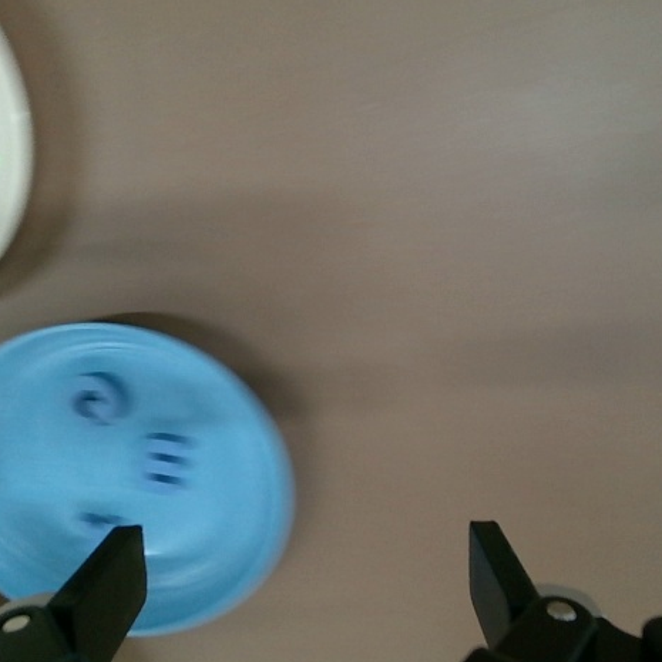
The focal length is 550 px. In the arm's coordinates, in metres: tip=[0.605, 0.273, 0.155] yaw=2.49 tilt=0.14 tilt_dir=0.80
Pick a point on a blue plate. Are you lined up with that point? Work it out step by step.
Blue plate: at (86, 429)
Where the gripper would land: (326, 366)
Error right in the image ≈ -0.140 m
Error up in the image ≈ -0.035 m
Image right, in the arm's axes = (cos(yaw), sin(yaw)) = (cos(2.49), sin(2.49)) = (-0.795, 0.606)
Image up, in the arm's axes = (-sin(yaw), cos(yaw)) = (-0.606, -0.795)
Move = error right * image right + error up * image up = -0.140 * (-0.795, 0.606) + (-0.035) * (-0.606, -0.795) = (0.133, -0.057) m
Target = tip + move = (0.605, 0.273) + (0.133, -0.057) = (0.738, 0.216) m
Distance to move = sqrt(0.133^2 + (-0.057)^2) = 0.145 m
Lined up (within 0.02 m)? 0.145 >= 0.02, so no
